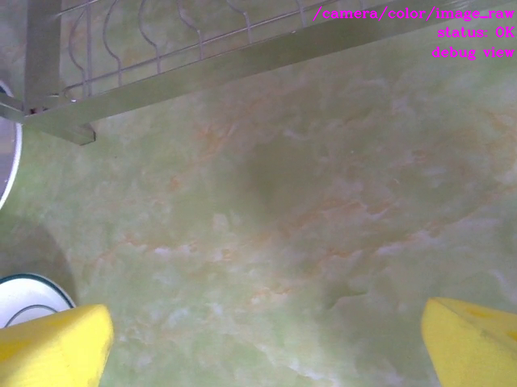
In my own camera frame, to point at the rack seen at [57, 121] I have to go up.
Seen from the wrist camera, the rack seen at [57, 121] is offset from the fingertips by 17 cm to the left.
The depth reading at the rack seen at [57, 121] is 25 cm.
